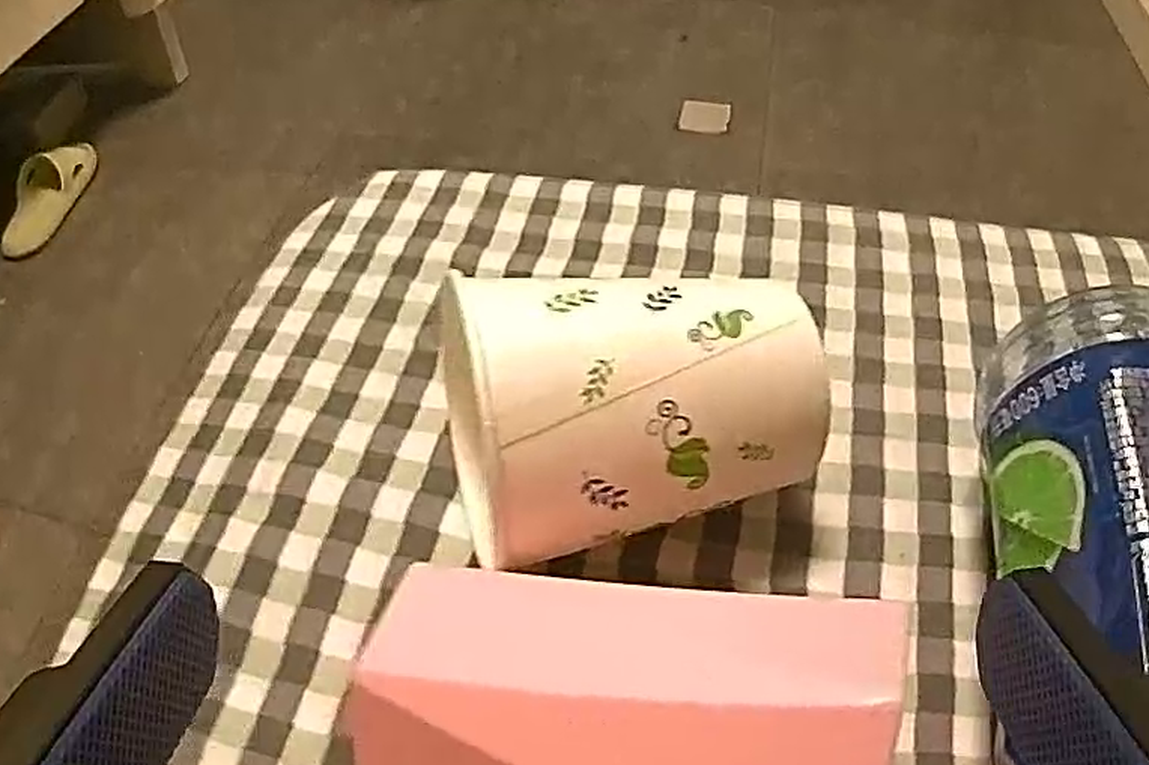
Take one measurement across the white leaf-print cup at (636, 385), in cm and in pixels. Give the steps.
Actual size ≈ 5.6 cm
Endpoints: (636, 278), (636, 534)
Size in pixels = 534 - 278 = 256 px
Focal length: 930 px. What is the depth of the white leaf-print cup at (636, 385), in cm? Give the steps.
Distance = focal length · actual size / size in pixels = 930 · 5.6 / 256 = 20.3 cm
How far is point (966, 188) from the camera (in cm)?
115.4
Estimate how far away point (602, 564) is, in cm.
22.1
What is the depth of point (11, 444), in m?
0.886
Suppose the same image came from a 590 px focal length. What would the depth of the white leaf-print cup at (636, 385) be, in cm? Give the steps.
Distance = focal length · actual size / size in pixels = 590 · 5.6 / 256 = 12.9 cm
